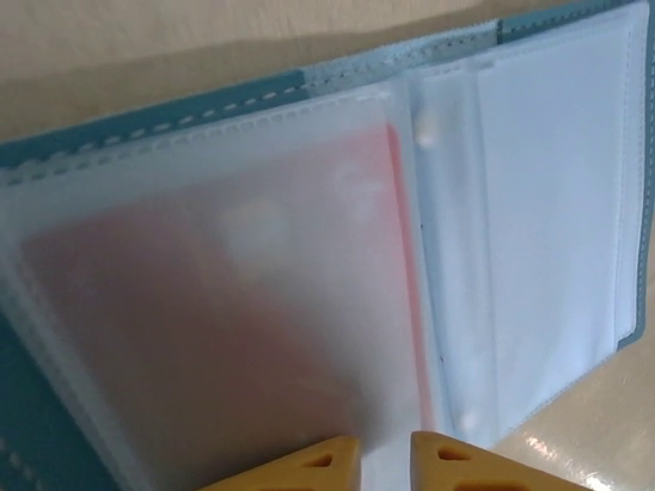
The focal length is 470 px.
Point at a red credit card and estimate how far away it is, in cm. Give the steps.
Location: (237, 310)
Edge pixels: (89, 371), (413, 270)
Apparent size = √((413 − 89)² + (371 − 270)²) = 339 px
Actual size ≈ 5.9 cm
Depth = focal length × actual size ÷ apparent size = 470 × 5.9 ÷ 339 = 8.2 cm
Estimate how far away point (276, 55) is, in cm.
7.1
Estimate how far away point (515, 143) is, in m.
0.10
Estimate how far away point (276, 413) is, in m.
0.09
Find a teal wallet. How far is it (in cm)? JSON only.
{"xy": [384, 244], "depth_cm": 9.1}
